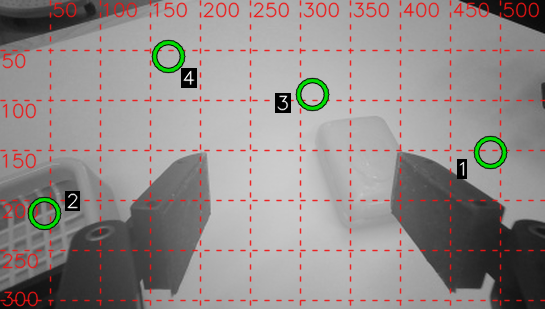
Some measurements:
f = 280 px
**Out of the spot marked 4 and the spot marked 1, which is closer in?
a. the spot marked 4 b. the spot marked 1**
b.

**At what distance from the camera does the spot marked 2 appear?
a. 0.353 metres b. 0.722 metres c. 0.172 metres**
c.

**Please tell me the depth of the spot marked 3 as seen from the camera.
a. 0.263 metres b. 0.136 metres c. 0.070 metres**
a.

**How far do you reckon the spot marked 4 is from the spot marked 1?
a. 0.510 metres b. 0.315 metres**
b.

